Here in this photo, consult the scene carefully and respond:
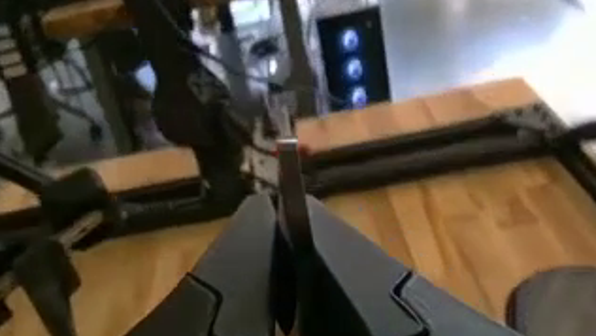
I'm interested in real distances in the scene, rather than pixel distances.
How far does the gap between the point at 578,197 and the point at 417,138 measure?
0.18 meters

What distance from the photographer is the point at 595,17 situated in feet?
9.43

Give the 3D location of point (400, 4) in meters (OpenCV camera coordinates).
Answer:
(0.572, -0.926, 3.505)

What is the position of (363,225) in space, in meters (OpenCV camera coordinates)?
(0.066, 0.059, 0.666)

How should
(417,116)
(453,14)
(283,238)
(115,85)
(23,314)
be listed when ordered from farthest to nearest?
(453,14)
(115,85)
(417,116)
(23,314)
(283,238)

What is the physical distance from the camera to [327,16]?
2.19m

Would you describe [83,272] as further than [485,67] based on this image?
No

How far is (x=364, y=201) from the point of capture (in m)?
0.70

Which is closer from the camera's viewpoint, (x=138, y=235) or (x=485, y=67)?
(x=138, y=235)

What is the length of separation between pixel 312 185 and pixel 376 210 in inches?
3.12

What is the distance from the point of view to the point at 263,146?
69.7cm

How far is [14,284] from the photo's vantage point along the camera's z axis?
34.6 cm

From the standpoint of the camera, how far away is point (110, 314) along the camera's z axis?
619 millimetres

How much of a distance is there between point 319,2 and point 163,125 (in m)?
1.84

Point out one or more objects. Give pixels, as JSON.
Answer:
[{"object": "narrow handle", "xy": [287, 197]}]

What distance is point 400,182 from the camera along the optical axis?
28.12 inches

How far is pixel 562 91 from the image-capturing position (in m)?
2.45

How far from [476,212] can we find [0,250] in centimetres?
46.3
